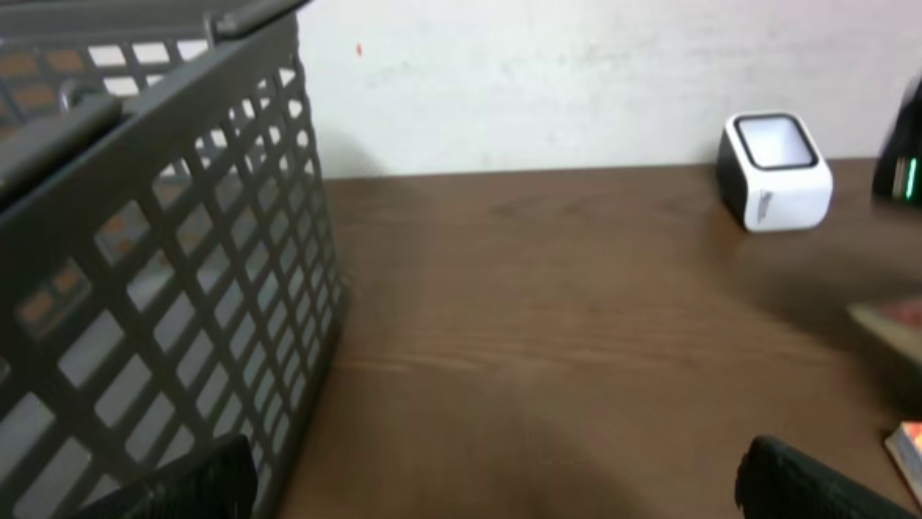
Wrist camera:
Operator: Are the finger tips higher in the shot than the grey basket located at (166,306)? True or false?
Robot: False
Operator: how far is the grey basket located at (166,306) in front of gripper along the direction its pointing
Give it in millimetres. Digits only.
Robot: 108
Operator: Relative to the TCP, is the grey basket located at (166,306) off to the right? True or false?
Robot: False
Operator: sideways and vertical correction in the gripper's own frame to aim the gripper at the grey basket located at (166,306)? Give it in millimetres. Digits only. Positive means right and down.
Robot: -132, 26
